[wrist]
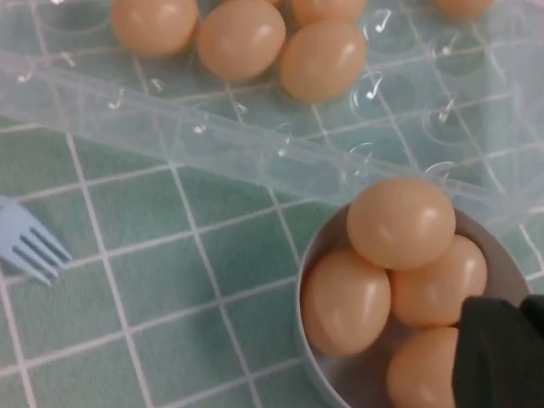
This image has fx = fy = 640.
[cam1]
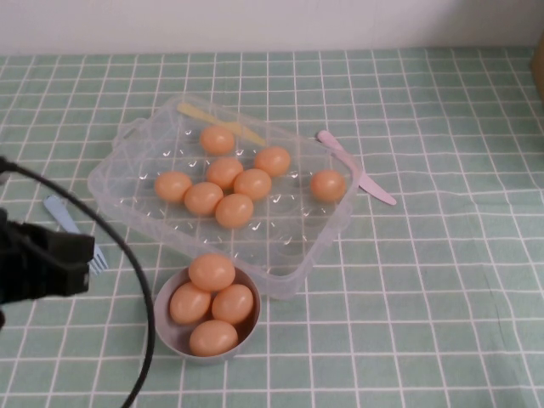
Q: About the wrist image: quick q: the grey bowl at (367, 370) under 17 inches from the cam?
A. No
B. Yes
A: B. Yes
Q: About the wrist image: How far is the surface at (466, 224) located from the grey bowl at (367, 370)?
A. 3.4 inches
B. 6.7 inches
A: A. 3.4 inches
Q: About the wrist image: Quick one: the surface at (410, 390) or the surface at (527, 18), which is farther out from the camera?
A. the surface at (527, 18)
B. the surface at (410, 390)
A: A. the surface at (527, 18)
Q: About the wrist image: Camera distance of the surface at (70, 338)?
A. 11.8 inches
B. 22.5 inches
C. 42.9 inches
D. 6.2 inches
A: A. 11.8 inches
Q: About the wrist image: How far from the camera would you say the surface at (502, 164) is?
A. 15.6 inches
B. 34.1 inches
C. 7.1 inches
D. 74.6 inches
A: A. 15.6 inches
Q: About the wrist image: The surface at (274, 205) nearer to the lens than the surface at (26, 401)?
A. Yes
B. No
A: B. No
